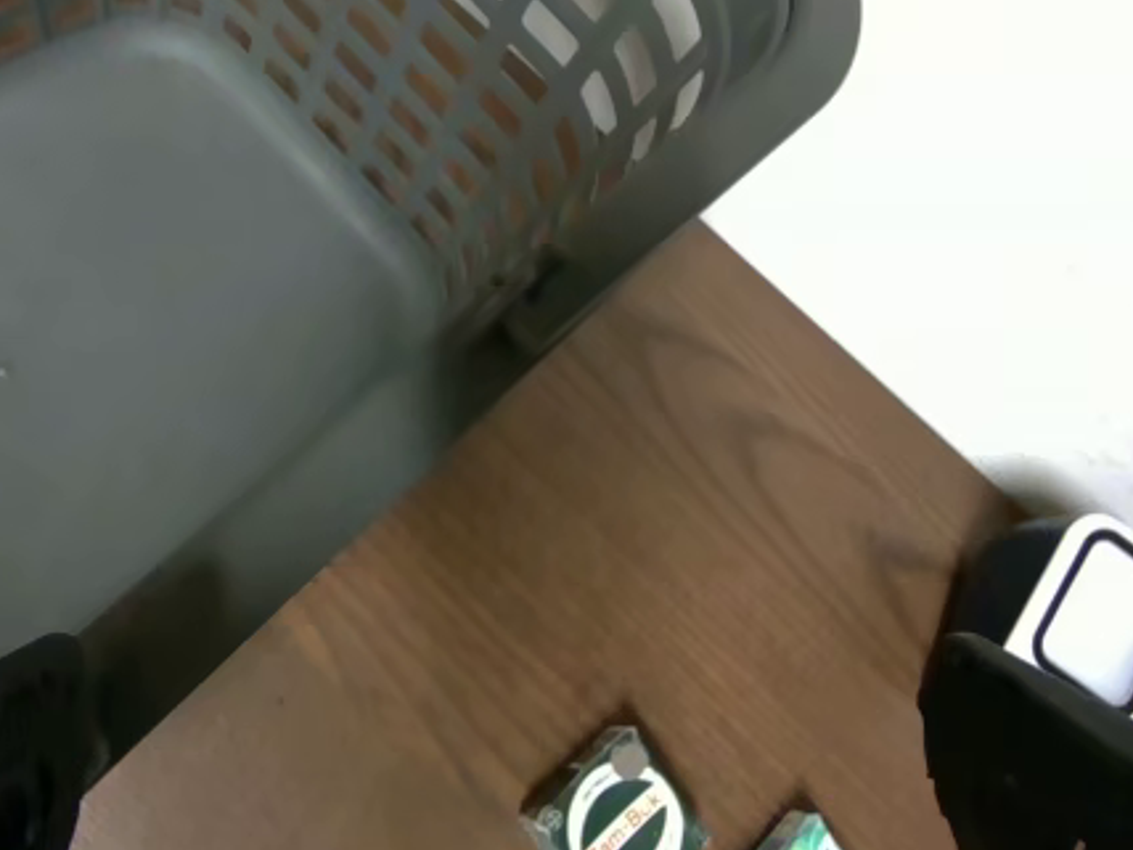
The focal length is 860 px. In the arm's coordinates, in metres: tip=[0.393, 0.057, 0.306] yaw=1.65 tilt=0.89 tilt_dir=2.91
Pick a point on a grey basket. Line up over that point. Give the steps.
Grey basket: at (99, 303)
Where the gripper would land: (237, 713)
Error right in the picture ≈ -0.080 m
Error up in the picture ≈ 0.164 m
Picture right, in the arm's axes = (cos(yaw), sin(yaw)) = (cos(1.65), sin(1.65)) = (-0.079, 0.997)
Picture up, in the arm's axes = (-sin(yaw), cos(yaw)) = (-0.997, -0.079)
Move = error right × picture right + error up × picture up = -0.080 × (-0.079, 0.997) + 0.164 × (-0.997, -0.079) = (-0.157, -0.093) m
Goal = tip + move = (0.393, 0.057) + (-0.157, -0.093) = (0.236, -0.036) m
Distance to move = √((-0.157)² + (-0.093)²) = 0.182 m
Already lined up (within 0.02 m)? 0.182 ≥ 0.02, so no
